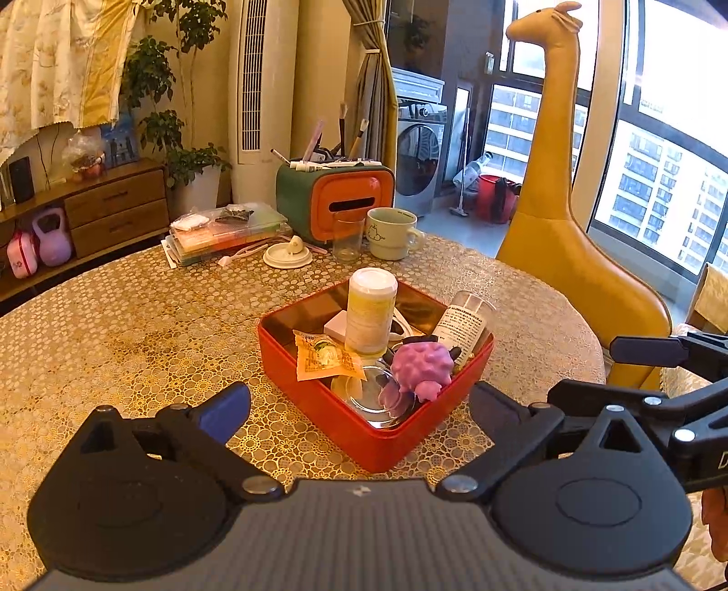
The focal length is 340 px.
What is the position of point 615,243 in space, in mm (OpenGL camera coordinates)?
(2027, 470, -2120)

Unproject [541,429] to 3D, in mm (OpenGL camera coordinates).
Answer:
(48, -33, -76)

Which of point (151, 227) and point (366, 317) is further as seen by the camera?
point (151, 227)

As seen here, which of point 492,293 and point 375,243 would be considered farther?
point 375,243

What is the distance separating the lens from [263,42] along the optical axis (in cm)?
121.5

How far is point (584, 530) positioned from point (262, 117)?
1767 mm

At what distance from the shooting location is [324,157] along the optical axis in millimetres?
594

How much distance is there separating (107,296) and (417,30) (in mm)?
2415

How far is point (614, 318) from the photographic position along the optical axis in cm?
75.2

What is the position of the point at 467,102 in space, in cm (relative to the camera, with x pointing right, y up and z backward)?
(83.8, 157.4, -224.5)

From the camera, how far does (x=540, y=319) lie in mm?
475

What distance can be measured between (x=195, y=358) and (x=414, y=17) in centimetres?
251.5

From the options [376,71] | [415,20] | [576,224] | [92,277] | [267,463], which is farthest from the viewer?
[415,20]

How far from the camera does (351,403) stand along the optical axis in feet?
0.90

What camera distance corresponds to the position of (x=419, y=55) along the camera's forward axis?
1.84m

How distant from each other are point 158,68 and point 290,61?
67.1cm

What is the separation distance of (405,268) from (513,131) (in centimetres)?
260.3

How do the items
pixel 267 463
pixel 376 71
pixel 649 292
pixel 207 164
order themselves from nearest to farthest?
pixel 267 463 < pixel 649 292 < pixel 376 71 < pixel 207 164

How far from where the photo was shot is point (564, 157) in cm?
79.8

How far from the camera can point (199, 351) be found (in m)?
0.37

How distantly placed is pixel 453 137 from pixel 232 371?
2.53 m

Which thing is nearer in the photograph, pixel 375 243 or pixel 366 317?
pixel 366 317

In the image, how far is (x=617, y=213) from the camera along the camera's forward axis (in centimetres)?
211.6
